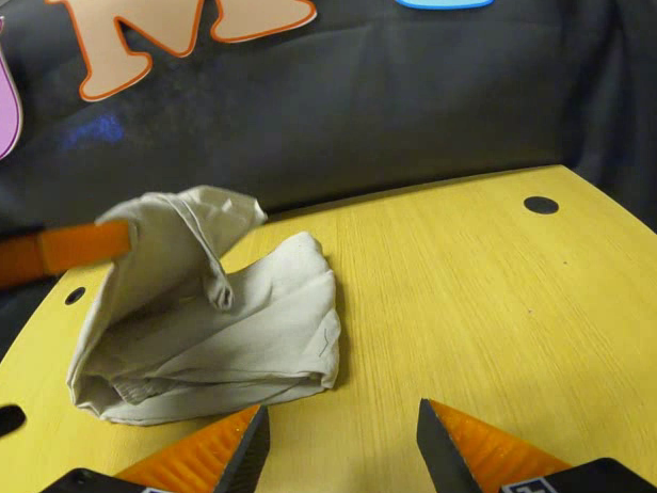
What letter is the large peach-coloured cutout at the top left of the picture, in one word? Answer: M
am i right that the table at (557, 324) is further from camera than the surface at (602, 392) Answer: Yep.
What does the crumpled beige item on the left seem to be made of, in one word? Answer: fabric
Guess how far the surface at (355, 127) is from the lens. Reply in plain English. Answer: About 0.486m from the camera.
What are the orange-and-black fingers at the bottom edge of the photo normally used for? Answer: gripping objects
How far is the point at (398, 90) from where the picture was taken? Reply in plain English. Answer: The camera is 0.449m from the point at (398, 90).
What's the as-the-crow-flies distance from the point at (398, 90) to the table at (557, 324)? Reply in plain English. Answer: 0.408m
